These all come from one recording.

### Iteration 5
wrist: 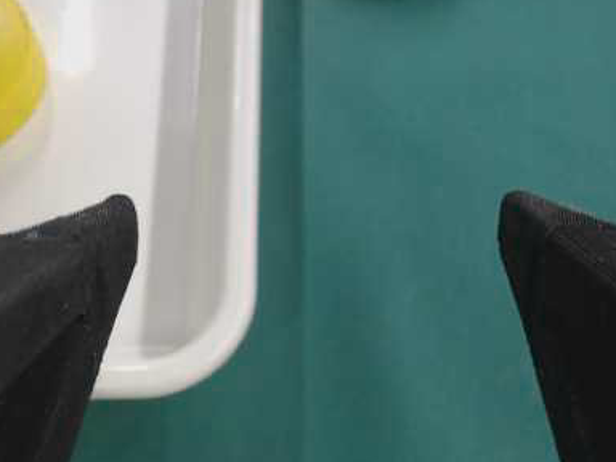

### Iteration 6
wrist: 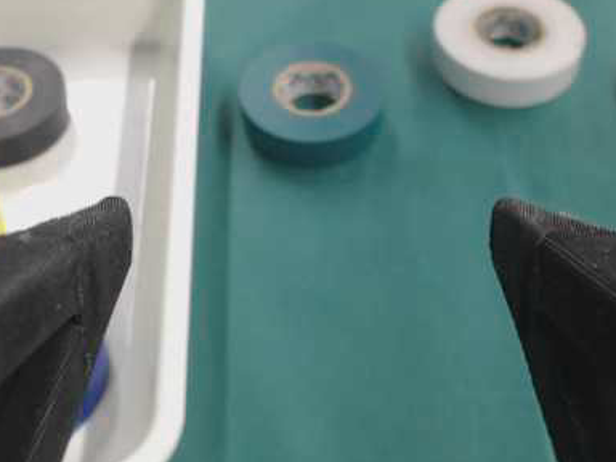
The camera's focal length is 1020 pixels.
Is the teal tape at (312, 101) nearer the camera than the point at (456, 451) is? no
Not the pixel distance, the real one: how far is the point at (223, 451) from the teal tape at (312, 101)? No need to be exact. around 19 centimeters
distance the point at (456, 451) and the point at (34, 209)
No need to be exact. around 22 centimeters
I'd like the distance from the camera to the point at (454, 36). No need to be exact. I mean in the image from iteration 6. around 51 centimeters
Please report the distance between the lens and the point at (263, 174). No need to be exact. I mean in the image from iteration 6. around 48 centimeters
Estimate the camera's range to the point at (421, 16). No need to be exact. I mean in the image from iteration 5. around 40 centimeters
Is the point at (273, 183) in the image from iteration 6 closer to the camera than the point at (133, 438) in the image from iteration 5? no
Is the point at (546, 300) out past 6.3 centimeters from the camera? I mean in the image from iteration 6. yes
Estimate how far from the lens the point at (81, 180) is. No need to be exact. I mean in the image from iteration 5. around 37 centimeters
